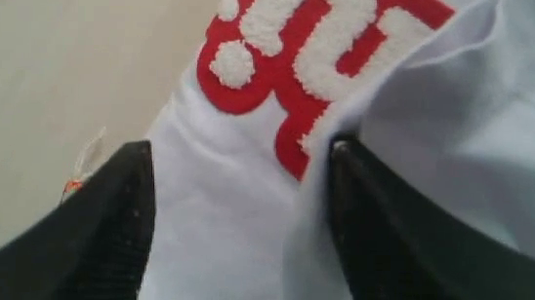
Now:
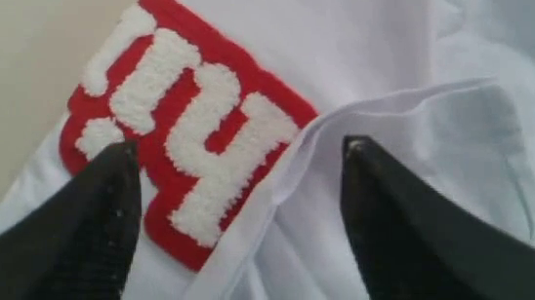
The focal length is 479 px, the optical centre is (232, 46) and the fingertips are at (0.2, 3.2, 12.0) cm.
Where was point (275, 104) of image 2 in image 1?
[419, 19]
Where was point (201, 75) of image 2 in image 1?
out of view
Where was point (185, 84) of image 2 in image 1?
[315, 1]
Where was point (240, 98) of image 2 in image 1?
[377, 15]
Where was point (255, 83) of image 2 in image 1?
out of view
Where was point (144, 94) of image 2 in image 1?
[272, 15]
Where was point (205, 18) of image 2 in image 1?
out of view
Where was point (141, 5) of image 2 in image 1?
out of view
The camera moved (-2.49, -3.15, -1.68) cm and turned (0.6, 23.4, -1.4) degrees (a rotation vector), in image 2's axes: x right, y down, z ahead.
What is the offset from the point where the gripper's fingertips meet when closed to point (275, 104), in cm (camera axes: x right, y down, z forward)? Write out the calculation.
Same point in image 1: (419, 19)
Lens distortion: small
Corrected for the turn = (419, 19) rotated by (-0.6, -23.4, 1.4) degrees = (215, 28)
Disparity in y = 28 - 104 = -76 px
Pixels from centre = 28 - 46 = -18 px
Depth = (focal length * move down - pixels from centre * move ahead) / disparity = (479 * (-3.15) - (-18) * (-1.68)) / (-76) = (-1508.85 - 30.24) / (-76) = -1539.09 / (-76) = 20.3 cm
Right of the camera = (x - centre x) * depth / focal length = (275 - 232) * 20.3 / 479 = 1.8 cm
Down from the camera = (y - centre y) * depth / focal length = (104 - 46) * 20.3 / 479 = 2.5 cm
From the fingertips = (right, down, depth) - fingertips = (1.8, 2.5, 20.3) - (0.2, 3.2, 12.0) = (1.6, -0.7, 8.3) cm
Would the fingertips close on that exact spot? no
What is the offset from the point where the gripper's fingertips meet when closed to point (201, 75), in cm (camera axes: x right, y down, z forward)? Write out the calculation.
Same point in image 1: out of view, so can't triangulate
Depth ≈ 20.3 cm
Right of the camera = (x - centre x) * depth / focal length = (201 - 232) * 20.3 / 479 = -1.3 cm
Down from the camera = (y - centre y) * depth / focal length = (75 - 46) * 20.3 / 479 = 1.2 cm
From the fingertips = (right, down, depth) - fingertips = (-1.3, 1.2, 20.3) - (0.2, 3.2, 12.0) = (-1.5, -2.0, 8.3) cm
Would the fingertips close on that exact spot? no
